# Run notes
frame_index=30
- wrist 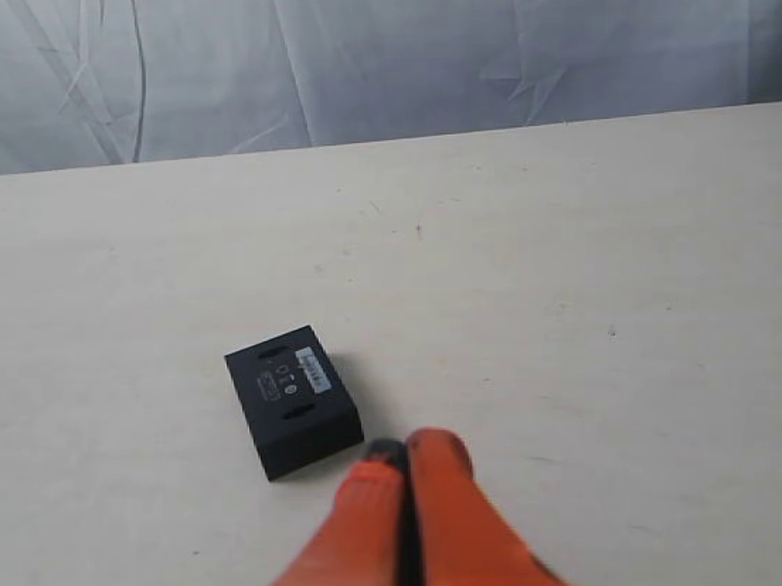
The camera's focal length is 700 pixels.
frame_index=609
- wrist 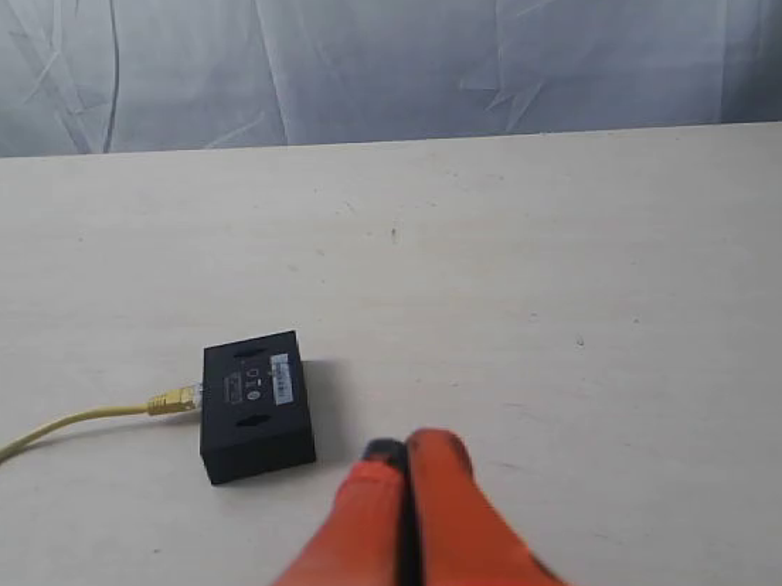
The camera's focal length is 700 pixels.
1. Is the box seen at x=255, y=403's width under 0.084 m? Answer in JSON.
{"answer": true}
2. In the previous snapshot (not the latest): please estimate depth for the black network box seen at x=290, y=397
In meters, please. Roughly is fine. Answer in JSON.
{"answer_m": 0.37}
